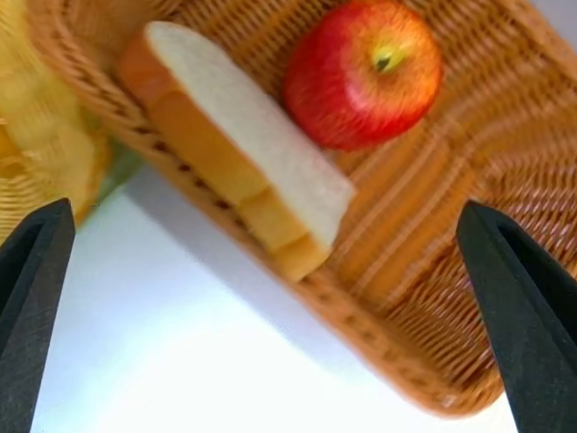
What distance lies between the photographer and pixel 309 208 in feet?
0.845

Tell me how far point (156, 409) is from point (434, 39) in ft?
0.837

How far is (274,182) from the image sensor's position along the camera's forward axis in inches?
9.66

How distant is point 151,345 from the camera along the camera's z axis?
12.65 inches

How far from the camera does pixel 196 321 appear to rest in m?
0.332

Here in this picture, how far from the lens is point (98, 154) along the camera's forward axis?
0.277 m

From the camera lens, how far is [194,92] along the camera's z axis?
0.242 m

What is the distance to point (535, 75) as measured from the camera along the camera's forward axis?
0.334m

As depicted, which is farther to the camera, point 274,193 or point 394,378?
point 394,378

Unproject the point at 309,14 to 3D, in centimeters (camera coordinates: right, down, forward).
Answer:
(1.2, -12.6, 36.6)

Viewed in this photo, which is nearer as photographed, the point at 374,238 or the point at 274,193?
the point at 274,193

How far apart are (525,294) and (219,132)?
0.164m

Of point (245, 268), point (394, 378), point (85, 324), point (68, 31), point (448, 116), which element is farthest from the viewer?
point (448, 116)

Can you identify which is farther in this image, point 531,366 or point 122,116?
point 122,116

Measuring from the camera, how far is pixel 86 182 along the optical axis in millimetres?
278

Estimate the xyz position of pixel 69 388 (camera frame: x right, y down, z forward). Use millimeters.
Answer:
(-124, 97, 303)

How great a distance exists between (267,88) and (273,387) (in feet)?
0.595

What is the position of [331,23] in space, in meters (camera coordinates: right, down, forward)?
(0.020, -0.096, 0.293)

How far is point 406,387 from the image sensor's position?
277mm

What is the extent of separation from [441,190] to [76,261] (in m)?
0.232

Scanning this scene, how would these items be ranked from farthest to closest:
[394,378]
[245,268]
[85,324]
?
[245,268], [85,324], [394,378]

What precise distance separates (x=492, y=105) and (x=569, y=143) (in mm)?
47

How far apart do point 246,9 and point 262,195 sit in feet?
0.525
